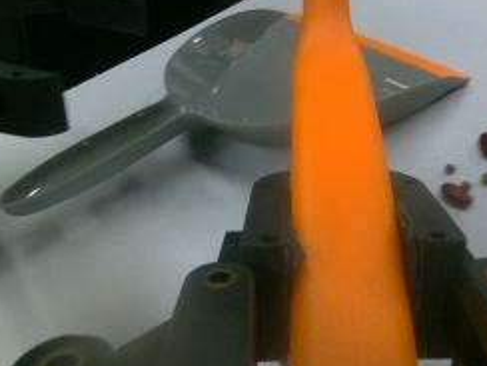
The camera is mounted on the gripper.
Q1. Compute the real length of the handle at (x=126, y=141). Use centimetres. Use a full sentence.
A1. Judging from the image, the handle at (x=126, y=141) is about 9.9 cm long.

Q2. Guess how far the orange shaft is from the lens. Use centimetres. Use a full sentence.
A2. The orange shaft has a depth from the camera of 6.9 cm.

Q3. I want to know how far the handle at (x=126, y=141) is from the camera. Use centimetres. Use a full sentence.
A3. The camera sees the handle at (x=126, y=141) at a depth of 23.6 cm.

